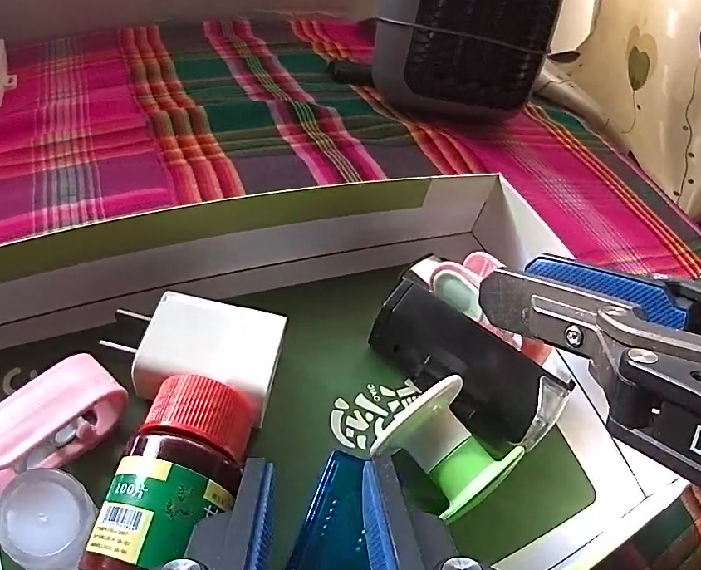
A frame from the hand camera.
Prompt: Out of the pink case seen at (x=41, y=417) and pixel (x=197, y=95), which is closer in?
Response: Should be the pink case seen at (x=41, y=417).

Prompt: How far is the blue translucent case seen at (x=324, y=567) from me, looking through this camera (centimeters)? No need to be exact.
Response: Looks like 11 cm.

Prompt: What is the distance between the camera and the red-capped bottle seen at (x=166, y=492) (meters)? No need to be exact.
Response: The camera is 0.10 m from the red-capped bottle seen at (x=166, y=492).

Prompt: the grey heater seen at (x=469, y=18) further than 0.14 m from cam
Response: yes

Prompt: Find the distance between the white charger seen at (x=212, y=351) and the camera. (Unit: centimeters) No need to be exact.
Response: 14 cm or so.

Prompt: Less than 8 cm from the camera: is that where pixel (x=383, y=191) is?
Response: no

